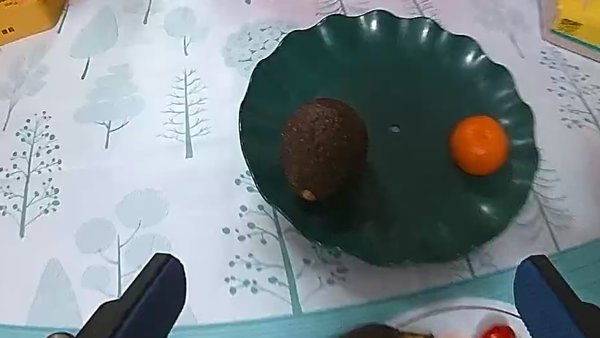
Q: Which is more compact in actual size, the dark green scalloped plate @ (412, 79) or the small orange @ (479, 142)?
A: small orange
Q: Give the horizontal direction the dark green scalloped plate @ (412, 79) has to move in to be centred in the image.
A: left
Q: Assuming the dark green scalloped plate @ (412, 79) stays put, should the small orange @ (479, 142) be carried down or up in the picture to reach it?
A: up
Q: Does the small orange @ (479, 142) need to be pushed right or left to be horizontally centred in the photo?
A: left
